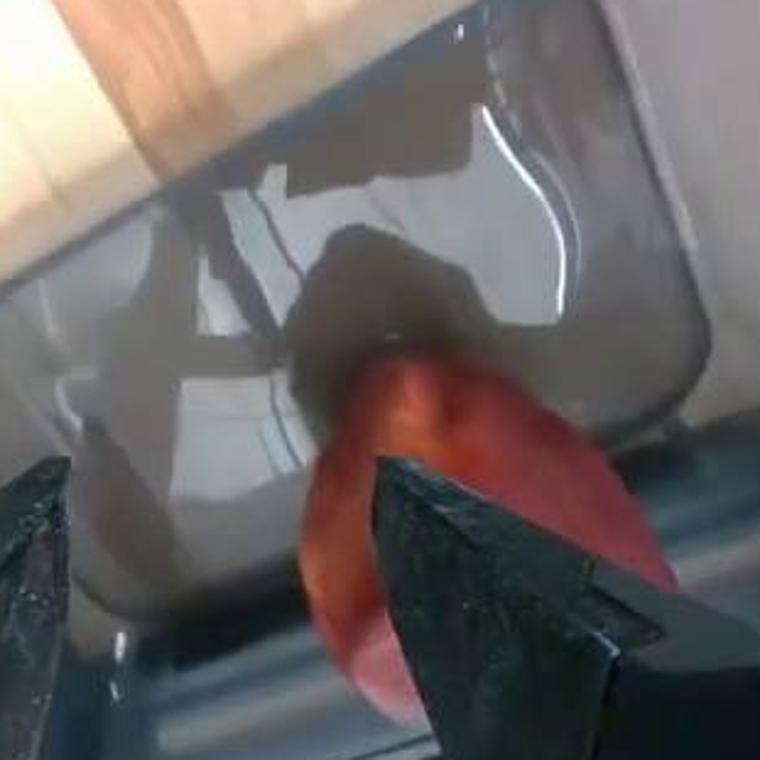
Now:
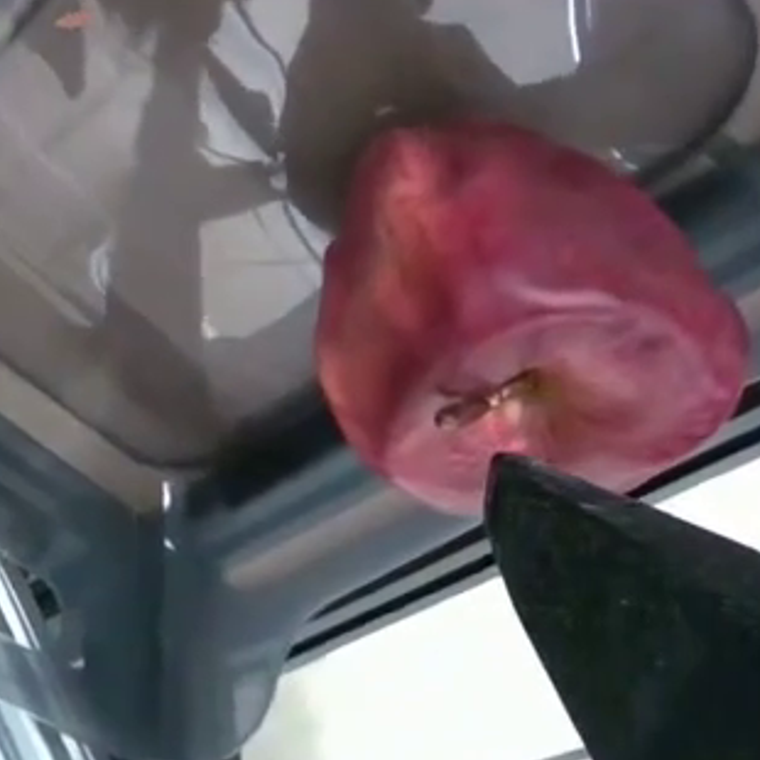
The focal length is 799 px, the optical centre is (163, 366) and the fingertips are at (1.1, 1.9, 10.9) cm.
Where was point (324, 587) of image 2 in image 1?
out of view
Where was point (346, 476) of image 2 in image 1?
[301, 658]
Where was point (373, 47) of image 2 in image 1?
[386, 273]
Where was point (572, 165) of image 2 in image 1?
[546, 426]
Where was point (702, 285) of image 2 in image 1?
[646, 543]
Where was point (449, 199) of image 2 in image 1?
[444, 438]
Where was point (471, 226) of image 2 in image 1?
[461, 466]
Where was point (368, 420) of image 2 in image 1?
[339, 617]
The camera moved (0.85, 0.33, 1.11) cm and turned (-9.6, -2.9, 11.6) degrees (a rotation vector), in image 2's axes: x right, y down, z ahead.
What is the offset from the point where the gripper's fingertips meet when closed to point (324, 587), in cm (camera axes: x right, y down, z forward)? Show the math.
Match in image 1: out of view, so can't triangulate
Estimated depth ≈ 21.8 cm
Right of the camera = (x − centre x) × depth / focal length = (324 − 163) × 21.8 / 799 = 4.4 cm
Down from the camera = (y − centre y) × depth / focal length = (587 − 366) × 21.8 / 799 = 6.0 cm
From the fingertips = (right, down, depth) − fingertips = (4.4, 6.0, 21.8) − (1.1, 1.9, 10.9) = (3.3, 4.1, 10.9) cm
Between the fingers? no
